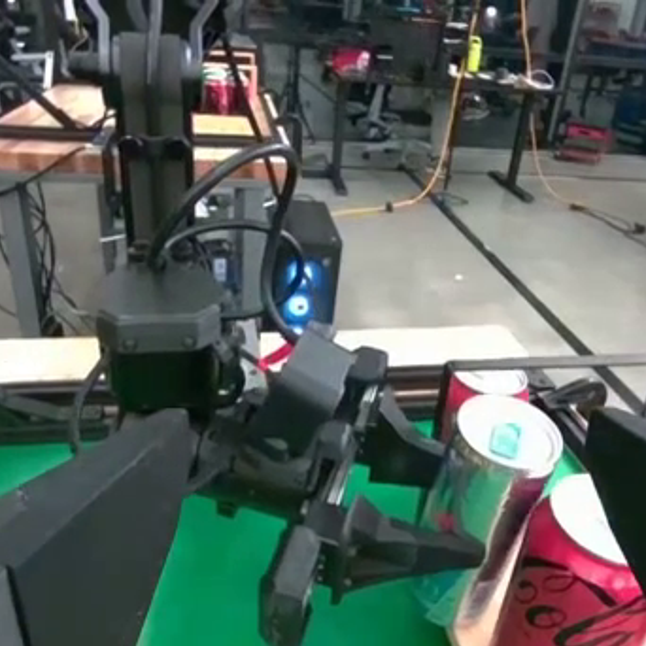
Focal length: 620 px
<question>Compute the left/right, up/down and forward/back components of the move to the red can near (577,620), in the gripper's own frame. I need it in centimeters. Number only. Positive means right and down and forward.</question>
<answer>(8.9, 15.1, 10.7)</answer>
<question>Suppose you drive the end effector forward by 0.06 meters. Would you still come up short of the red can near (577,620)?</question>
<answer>yes</answer>
